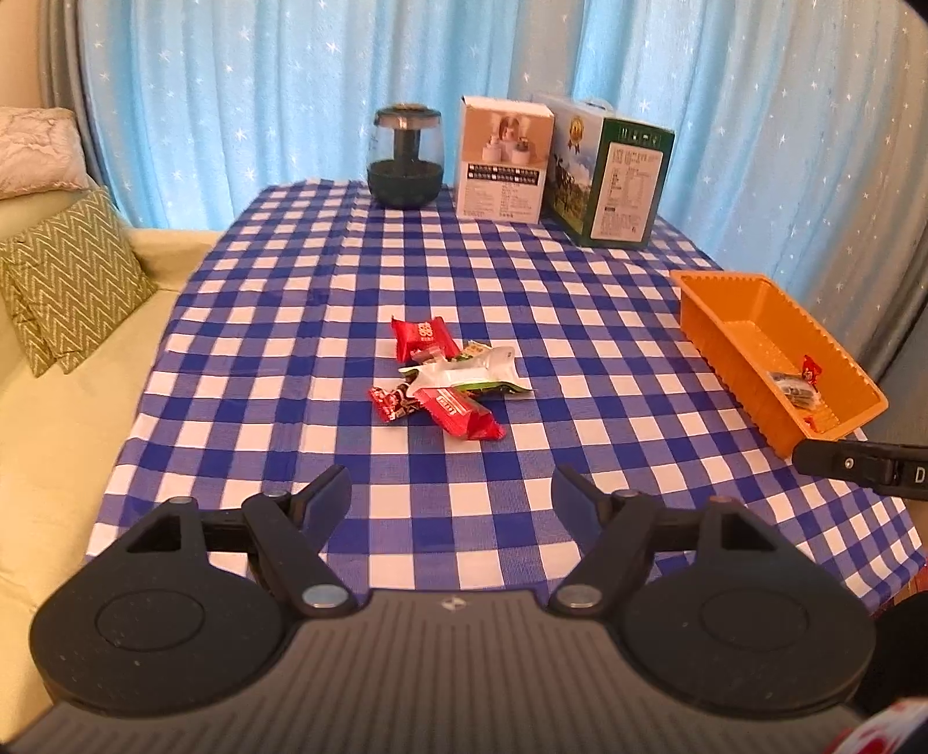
What's the as-the-crow-flies distance from the red packet at (459, 414) to the green box at (607, 166), in inches? Leave out the unit.
Answer: 17.0
how long the red packet at (459, 414) in real life
Use inches. Leave out the unit.
Answer: 2.8
Is the red packet at (459, 414) nearer the camera than the green box, or is it the reverse?
Answer: red packet
